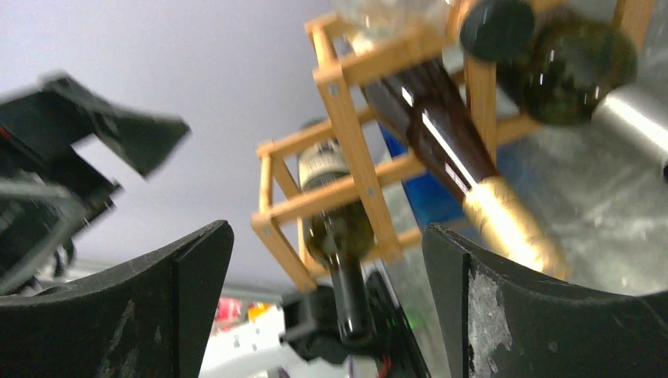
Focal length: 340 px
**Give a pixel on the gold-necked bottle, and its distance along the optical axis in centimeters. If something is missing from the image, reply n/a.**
<449, 150>, 22 cm

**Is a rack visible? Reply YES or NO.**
YES

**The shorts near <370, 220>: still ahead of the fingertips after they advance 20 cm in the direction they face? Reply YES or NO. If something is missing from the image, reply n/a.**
n/a

